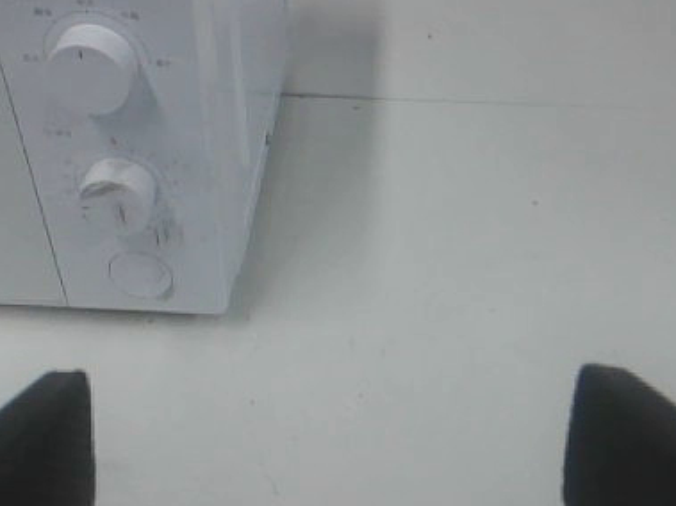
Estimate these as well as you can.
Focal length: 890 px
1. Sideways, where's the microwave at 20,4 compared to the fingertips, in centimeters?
12.6cm to the left, roughly.
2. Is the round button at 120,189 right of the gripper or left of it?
Hmm, left.
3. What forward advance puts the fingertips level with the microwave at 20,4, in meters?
Around 0.292m forward.
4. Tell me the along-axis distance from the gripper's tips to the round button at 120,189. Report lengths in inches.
11.9in more.
